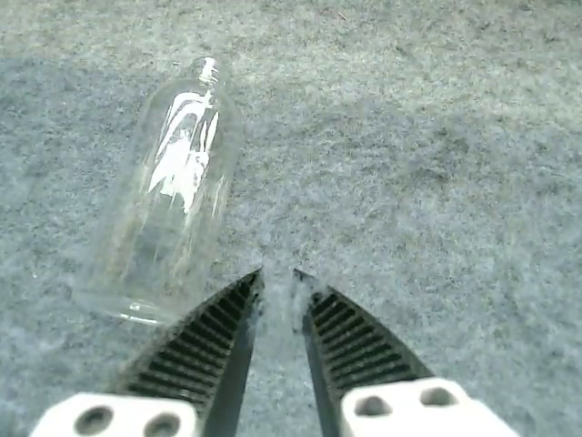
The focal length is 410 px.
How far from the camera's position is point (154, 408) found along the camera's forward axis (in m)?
0.070

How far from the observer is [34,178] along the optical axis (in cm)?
17.9

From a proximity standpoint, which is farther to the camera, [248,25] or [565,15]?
[565,15]

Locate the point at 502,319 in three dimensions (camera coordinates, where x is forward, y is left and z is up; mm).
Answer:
(169, -87, -42)

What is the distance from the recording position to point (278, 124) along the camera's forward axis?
19.9 centimetres

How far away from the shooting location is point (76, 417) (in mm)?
68

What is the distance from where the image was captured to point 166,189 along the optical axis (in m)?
0.181

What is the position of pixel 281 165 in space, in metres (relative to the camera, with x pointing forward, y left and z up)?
(0.190, 0.004, 0.024)

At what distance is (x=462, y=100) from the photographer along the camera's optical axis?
0.213 metres

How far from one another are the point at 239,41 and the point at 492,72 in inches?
5.37

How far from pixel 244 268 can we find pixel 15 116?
130 mm

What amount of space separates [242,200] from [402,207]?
7.2 centimetres

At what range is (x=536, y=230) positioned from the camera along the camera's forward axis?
186mm

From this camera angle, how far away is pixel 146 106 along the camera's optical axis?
198mm

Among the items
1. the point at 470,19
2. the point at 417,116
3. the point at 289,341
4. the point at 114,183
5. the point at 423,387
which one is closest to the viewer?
the point at 423,387

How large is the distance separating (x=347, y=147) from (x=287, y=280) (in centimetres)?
7.2

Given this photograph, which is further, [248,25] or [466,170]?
[248,25]

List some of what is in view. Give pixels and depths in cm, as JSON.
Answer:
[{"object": "bare bottle", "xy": [174, 191], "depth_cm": 18.1}]
